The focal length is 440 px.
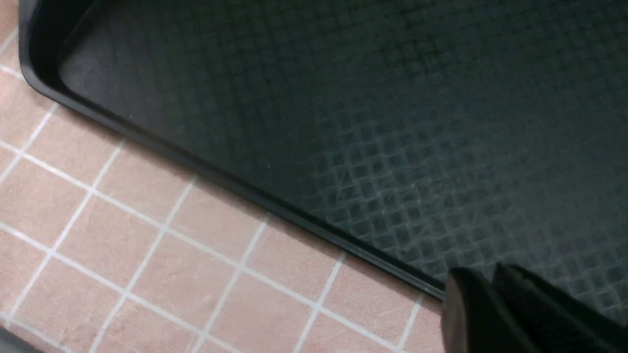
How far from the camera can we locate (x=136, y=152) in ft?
0.89

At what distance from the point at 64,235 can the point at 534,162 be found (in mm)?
284

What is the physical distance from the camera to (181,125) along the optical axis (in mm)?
269

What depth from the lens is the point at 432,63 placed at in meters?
0.29

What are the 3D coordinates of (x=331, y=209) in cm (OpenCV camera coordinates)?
(0.5, 1.4, 26.4)

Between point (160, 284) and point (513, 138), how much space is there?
231 millimetres

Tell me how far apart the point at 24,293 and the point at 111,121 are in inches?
4.21

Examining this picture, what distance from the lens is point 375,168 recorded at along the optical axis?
27.2 centimetres

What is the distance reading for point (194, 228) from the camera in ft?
0.86

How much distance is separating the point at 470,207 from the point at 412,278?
57 mm

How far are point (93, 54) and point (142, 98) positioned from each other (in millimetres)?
44

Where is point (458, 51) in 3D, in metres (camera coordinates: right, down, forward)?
(0.089, -0.088, 0.294)

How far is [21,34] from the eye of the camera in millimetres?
262

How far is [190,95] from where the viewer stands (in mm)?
275

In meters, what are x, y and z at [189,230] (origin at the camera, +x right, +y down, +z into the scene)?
(-0.079, 0.027, 0.262)

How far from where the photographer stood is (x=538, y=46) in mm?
298

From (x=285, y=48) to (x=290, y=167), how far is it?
0.264 ft

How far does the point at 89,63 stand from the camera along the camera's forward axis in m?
0.28
